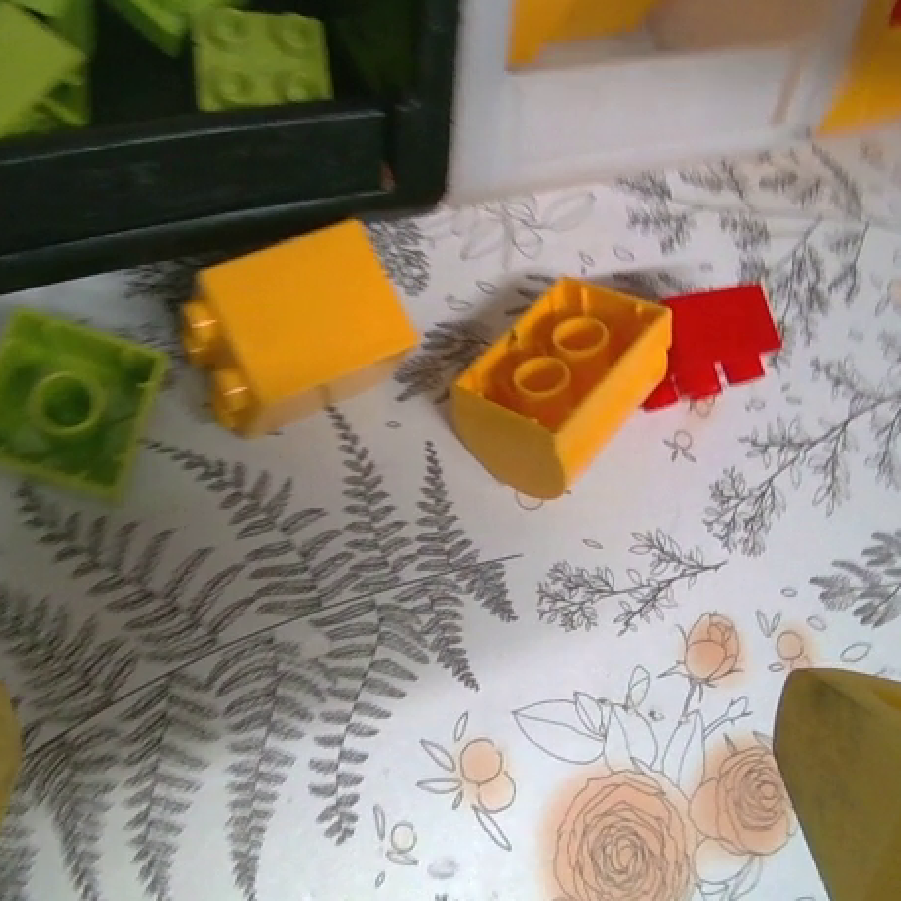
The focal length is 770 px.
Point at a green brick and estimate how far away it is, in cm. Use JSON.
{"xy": [62, 402], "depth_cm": 15.8}
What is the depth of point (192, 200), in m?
0.158
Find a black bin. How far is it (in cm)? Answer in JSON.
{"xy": [137, 200], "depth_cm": 15.4}
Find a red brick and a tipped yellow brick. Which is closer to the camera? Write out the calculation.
Red brick: pixel (710, 342), depth ≈ 19.2 cm
Tipped yellow brick: pixel (295, 325), depth ≈ 16.2 cm
Depths: 16.2 < 19.2
Closer: tipped yellow brick
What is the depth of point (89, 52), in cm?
19.1
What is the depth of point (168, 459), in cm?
17.9
